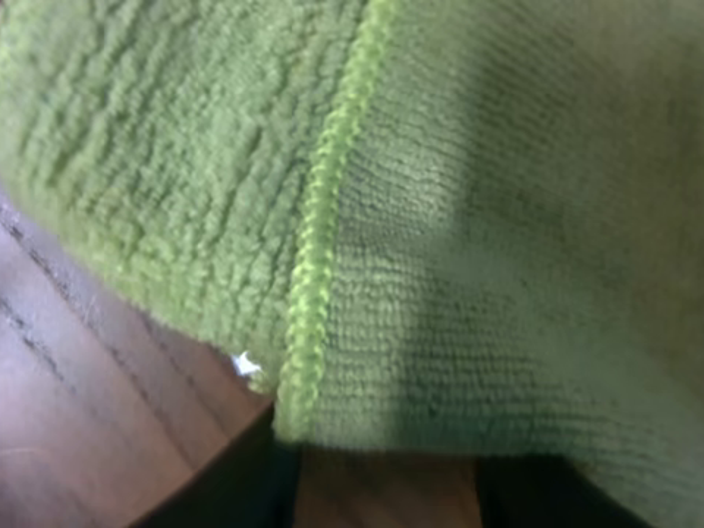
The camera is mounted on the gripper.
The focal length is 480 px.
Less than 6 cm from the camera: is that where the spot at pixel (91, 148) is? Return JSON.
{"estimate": false}
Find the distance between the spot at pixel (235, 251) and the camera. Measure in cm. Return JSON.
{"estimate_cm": 9.1}
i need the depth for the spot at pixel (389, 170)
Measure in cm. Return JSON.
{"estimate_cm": 8.7}
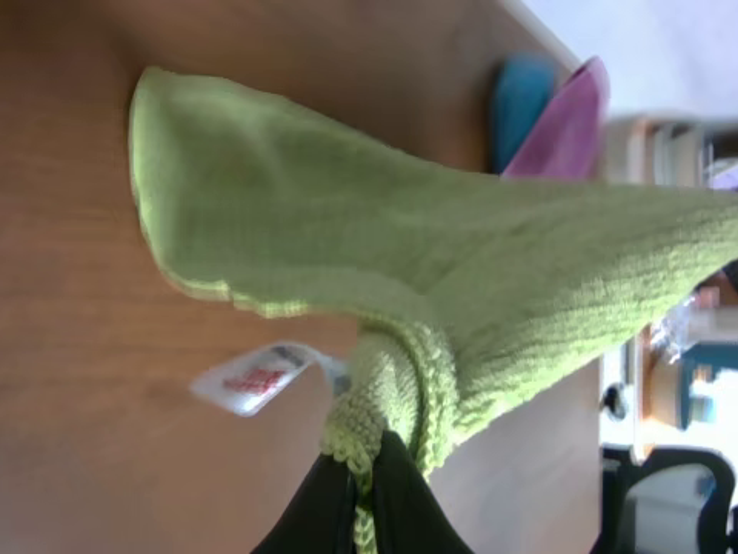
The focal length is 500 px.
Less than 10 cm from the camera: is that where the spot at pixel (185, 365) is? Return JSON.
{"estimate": false}
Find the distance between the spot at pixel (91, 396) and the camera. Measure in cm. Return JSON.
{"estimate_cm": 21.2}
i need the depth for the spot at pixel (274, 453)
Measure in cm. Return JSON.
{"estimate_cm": 29.4}
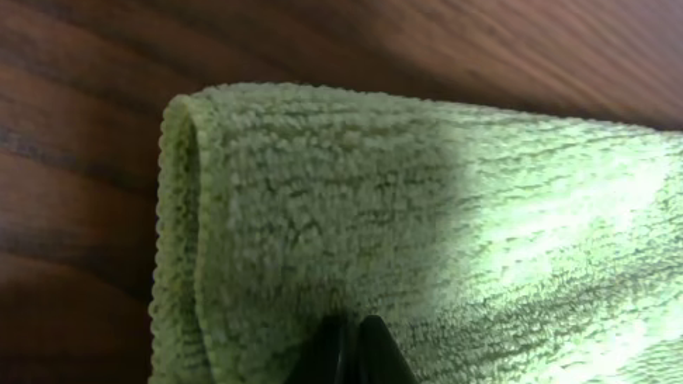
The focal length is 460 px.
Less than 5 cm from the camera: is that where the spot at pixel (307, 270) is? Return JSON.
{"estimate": false}
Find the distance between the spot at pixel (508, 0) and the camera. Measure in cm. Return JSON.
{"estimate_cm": 14.0}
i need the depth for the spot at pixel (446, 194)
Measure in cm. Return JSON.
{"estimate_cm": 10.5}
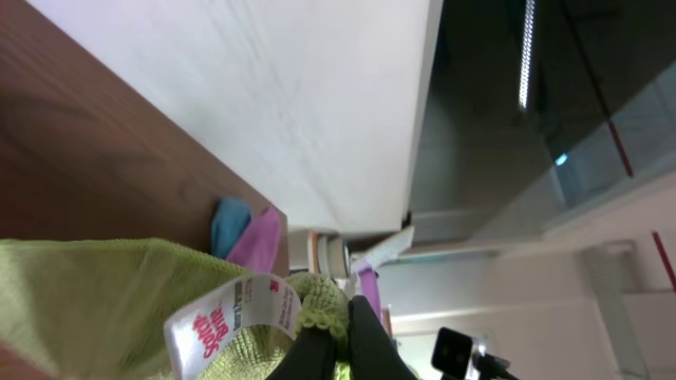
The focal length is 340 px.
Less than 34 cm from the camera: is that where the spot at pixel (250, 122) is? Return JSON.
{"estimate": false}
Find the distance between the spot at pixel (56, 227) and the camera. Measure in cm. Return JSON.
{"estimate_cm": 28.7}
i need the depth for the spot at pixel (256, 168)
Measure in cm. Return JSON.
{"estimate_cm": 73.0}
